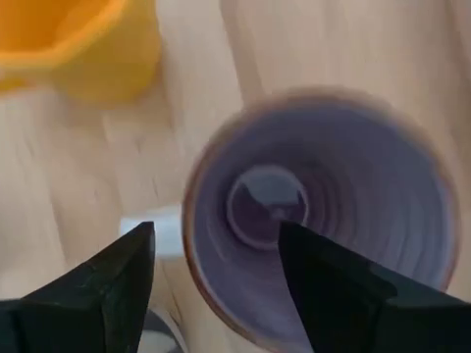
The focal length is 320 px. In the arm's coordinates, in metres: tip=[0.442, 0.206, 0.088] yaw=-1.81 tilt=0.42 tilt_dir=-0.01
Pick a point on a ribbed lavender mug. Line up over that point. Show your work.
Ribbed lavender mug: pixel (312, 162)
Where the gripper would land: (223, 218)
Error right in the picture ≈ 0.042 m
Error up in the picture ≈ 0.029 m
Picture right, in the arm's axes = (cos(yaw), sin(yaw)) = (cos(-1.81), sin(-1.81)) = (-0.237, -0.972)
Picture up, in the arm's axes = (-sin(yaw), cos(yaw)) = (0.972, -0.237)
Move = error right · picture right + error up · picture up = 0.042 · (-0.237, -0.972) + 0.029 · (0.972, -0.237) = (0.018, -0.048) m
New position = tip + move = (0.442, 0.206) + (0.018, -0.048) = (0.460, 0.158) m
Distance to move = √(0.018² + (-0.048)²) = 0.051 m
Lined up to begin with (within 0.02 m)? 0.051 ≥ 0.02, so no
